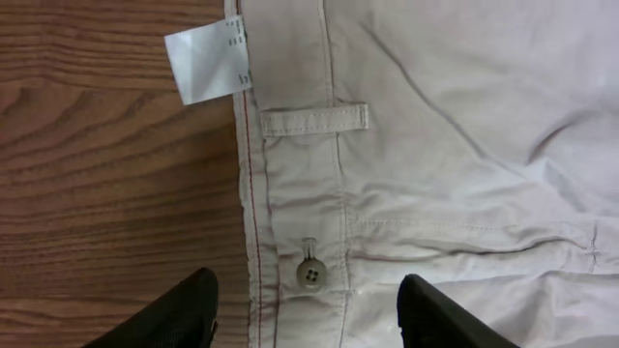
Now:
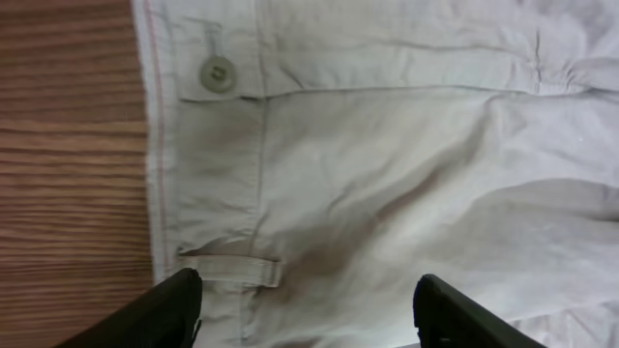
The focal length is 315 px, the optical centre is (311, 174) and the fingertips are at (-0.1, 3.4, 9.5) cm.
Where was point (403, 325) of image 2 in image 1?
out of view
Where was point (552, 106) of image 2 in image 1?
[607, 285]
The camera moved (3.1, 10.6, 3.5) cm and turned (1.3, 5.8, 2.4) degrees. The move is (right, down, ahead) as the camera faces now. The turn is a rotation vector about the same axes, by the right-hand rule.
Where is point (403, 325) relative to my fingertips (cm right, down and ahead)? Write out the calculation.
In image 1: out of view, so can't triangulate
Estimated depth ~ 15.1 cm
Right of the camera = (x - centre x) * depth / focal length = (403 - 311) * 15.1 / 315 = 4.4 cm
Down from the camera = (y - centre y) * depth / focal length = (325 - 174) * 15.1 / 315 = 7.2 cm
From the fingertips = (right, down, depth) - fingertips = (4.4, 7.2, 15.1) - (-0.1, 3.4, 9.5) = (4.5, 3.8, 5.6) cm
Would the fingertips close on that exact spot? no
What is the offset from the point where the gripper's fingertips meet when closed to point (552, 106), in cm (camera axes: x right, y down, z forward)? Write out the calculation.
In image 1: (607, 285)
Lens distortion: small
Without the rotation = (607, 285) rotated by (-1.3, -5.8, -2.4) degrees = (558, 272)
Disparity in y = 272 - 106 = 166 px
Pixels from centre = 272 - 174 = 98 px
Depth = (focal length * move down - pixels from centre * move ahead) / disparity = (315 * 10.6 - 98 * 3.5) / 166 = (3339 - 343) / 166 = 2996 / 166 = 18.0 cm
Right of the camera ~ 14.0 cm
Down from the camera ~ -4.0 cm
From the fingertips = (right, down, depth) - fingertips = (14.0, -4.0, 18.0) - (-0.1, 3.4, 9.5) = (14.1, -7.4, 8.5) cm
Would the fingertips close on that exact spot? no
